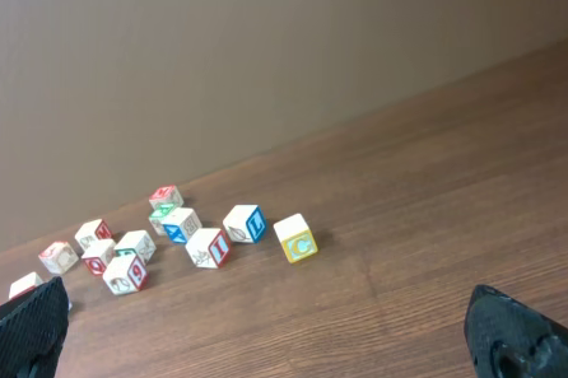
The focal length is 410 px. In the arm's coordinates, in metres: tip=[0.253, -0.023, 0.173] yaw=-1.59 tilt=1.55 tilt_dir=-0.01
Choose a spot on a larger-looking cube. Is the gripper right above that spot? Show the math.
Larger-looking cube: at (243, 223)
Where the gripper would land: below the image
Error right in the image: about -0.088 m
Error up in the image: about 0.289 m
Image right, in the arm's axes = (cos(yaw), sin(yaw)) = (cos(-1.59), sin(-1.59)) = (-0.019, -1.000)
Image up, in the arm's axes = (-sin(yaw), cos(yaw)) = (1.000, -0.019)
Move = error right * image right + error up * image up = -0.088 * (-0.019, -1.000) + 0.289 * (1.000, -0.019) = (0.291, 0.083) m
Goal = tip + move = (0.253, -0.023) + (0.291, 0.083) = (0.544, 0.060) m
Distance to move = sqrt(0.291^2 + 0.083^2) = 0.303 m
Lined up (within 0.02 m)? 0.303 >= 0.02, so no
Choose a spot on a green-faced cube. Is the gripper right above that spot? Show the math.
Green-faced cube: at (164, 209)
Where the gripper would land: below the image
Error right in the image: about -0.199 m
Error up in the image: about 0.369 m
Image right, in the arm's axes = (cos(yaw), sin(yaw)) = (cos(-1.59), sin(-1.59)) = (-0.019, -1.000)
Image up, in the arm's axes = (-sin(yaw), cos(yaw)) = (1.000, -0.019)
Move = error right * image right + error up * image up = -0.199 * (-0.019, -1.000) + 0.369 * (1.000, -0.019) = (0.373, 0.192) m
Goal = tip + move = (0.253, -0.023) + (0.373, 0.192) = (0.626, 0.169) m
Distance to move = sqrt(0.373^2 + 0.192^2) = 0.420 m
Lined up (within 0.02 m)? 0.420 >= 0.02, so no
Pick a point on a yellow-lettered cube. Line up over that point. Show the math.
Yellow-lettered cube: at (292, 231)
Where the gripper would land: below the image
Error right in the image: about -0.035 m
Error up in the image: about 0.247 m
Image right, in the arm's axes = (cos(yaw), sin(yaw)) = (cos(-1.59), sin(-1.59)) = (-0.019, -1.000)
Image up, in the arm's axes = (-sin(yaw), cos(yaw)) = (1.000, -0.019)
Move = error right * image right + error up * image up = -0.035 * (-0.019, -1.000) + 0.247 * (1.000, -0.019) = (0.248, 0.030) m
Goal = tip + move = (0.253, -0.023) + (0.248, 0.030) = (0.501, 0.007) m
Distance to move = sqrt(0.248^2 + 0.030^2) = 0.250 m
Already lined up (within 0.02 m)? 0.250 >= 0.02, so no
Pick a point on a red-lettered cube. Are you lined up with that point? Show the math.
Red-lettered cube: at (99, 253)
Where the gripper would land: below the image
Error right in the image: about -0.272 m
Error up in the image: about 0.315 m
Image right, in the arm's axes = (cos(yaw), sin(yaw)) = (cos(-1.59), sin(-1.59)) = (-0.019, -1.000)
Image up, in the arm's axes = (-sin(yaw), cos(yaw)) = (1.000, -0.019)
Move = error right * image right + error up * image up = -0.272 * (-0.019, -1.000) + 0.315 * (1.000, -0.019) = (0.320, 0.266) m
Goal = tip + move = (0.253, -0.023) + (0.320, 0.266) = (0.573, 0.243) m
Distance to move = sqrt(0.320^2 + 0.266^2) = 0.416 m
Lined up (within 0.02 m)? 0.416 >= 0.02, so no
